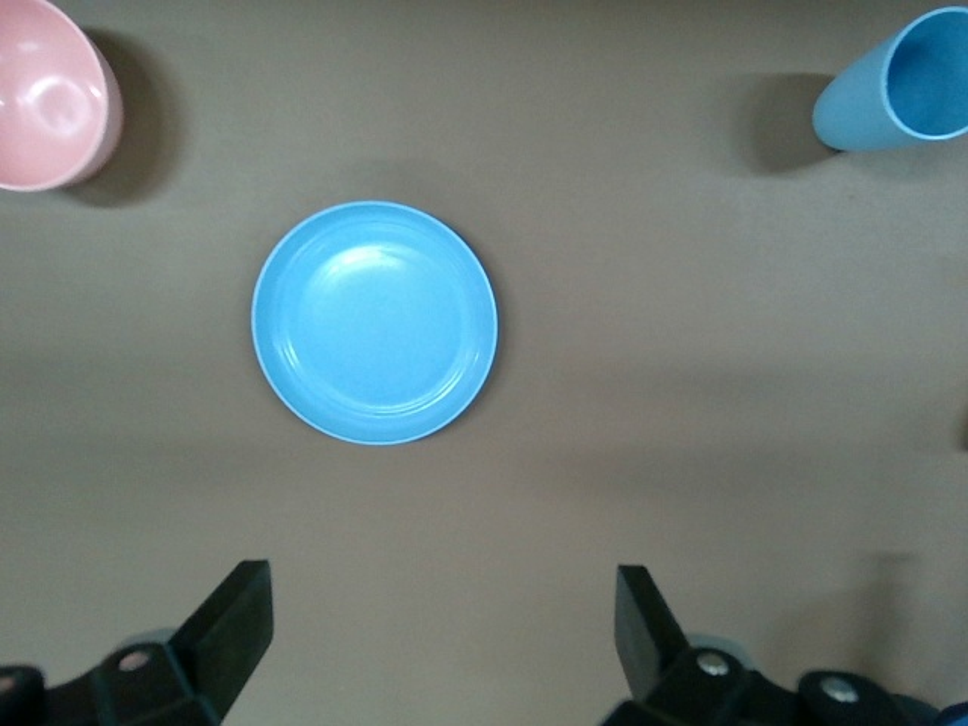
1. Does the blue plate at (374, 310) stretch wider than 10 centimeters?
Yes.
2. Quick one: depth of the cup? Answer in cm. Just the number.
44.2
